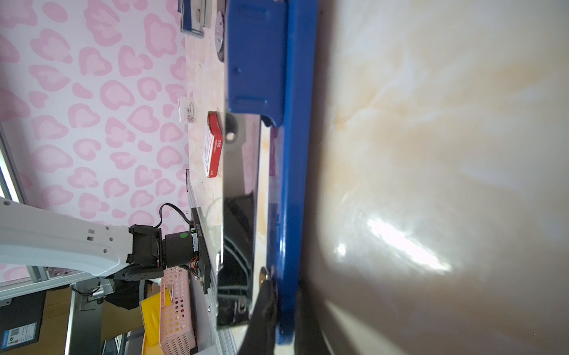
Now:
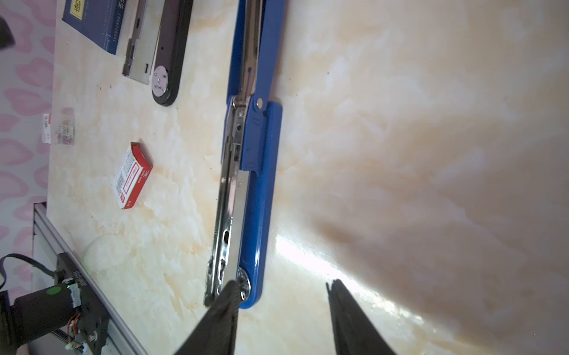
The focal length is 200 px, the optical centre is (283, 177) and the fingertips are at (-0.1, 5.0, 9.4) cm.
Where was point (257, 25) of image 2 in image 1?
out of view
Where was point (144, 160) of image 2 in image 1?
[218, 128]
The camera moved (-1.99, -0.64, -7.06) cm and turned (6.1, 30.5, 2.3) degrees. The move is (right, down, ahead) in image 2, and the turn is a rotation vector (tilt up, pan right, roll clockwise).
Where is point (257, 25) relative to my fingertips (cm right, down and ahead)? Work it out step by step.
Same point in image 1: out of view, so can't triangulate
Estimated depth ~ 12.3 cm
Right of the camera ~ -1.6 cm
Down from the camera ~ -8.8 cm
Offset = (right, down, depth) - fingertips = (-1.6, -8.8, 12.3) - (-0.1, 5.0, 9.4) = (-1.5, -13.8, 2.9) cm
Would closing now pinch that exact spot? no
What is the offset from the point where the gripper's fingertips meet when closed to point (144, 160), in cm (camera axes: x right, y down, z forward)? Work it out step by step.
Same point in image 1: (218, 128)
Lens distortion: small
With the camera's turn undone = (218, 128) rotated by (-6.1, -30.5, -2.3) degrees = (59, 141)
Shift in x = 59 - 144 = -85 px
Pixels from centre = 59 - 283 = -224 px
Depth = (focal length * move right - pixels from centre * move ahead) / shift = (200 * (-1.99) - (-224) * (-7.06)) / (-85) = (-398 - 1581.44) / (-85) = -1979.44 / (-85) = 23.3 cm
Right of the camera = (x - centre x) * depth / focal length = (144 - 283) * 23.3 / 200 = -16.2 cm
Down from the camera = (y - centre y) * depth / focal length = (160 - 177) * 23.3 / 200 = -2.0 cm
Offset = (right, down, depth) - fingertips = (-16.2, -2.0, 23.3) - (-0.1, 5.0, 9.4) = (-16.1, -7.0, 13.9) cm
Would closing now pinch that exact spot? no
